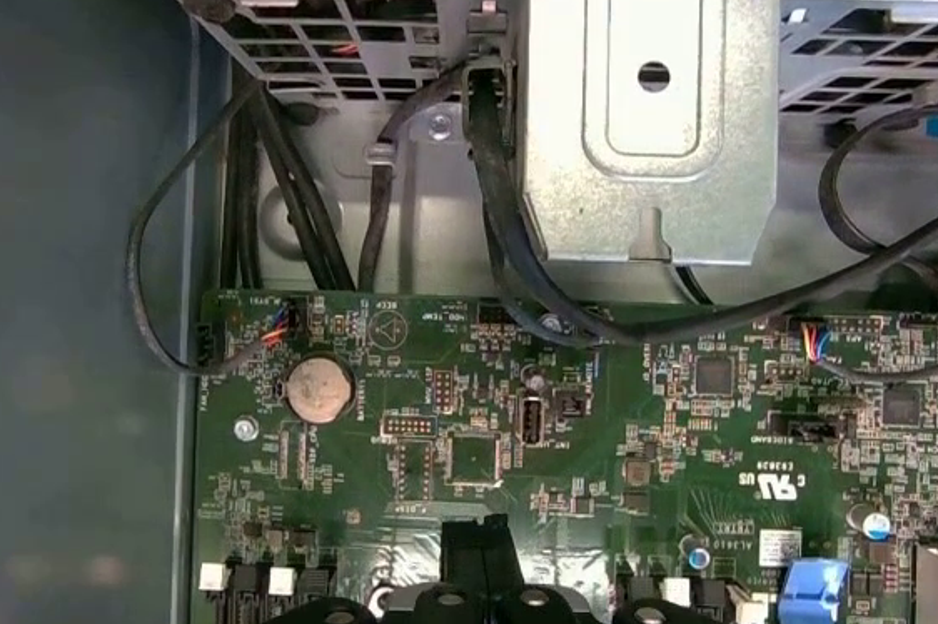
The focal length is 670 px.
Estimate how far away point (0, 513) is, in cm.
12.4
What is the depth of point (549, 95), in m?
0.127
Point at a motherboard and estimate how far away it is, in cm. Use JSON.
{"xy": [678, 469], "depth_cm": 20.5}
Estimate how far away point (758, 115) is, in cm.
12.5
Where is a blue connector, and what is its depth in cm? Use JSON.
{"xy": [806, 609], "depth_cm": 20.0}
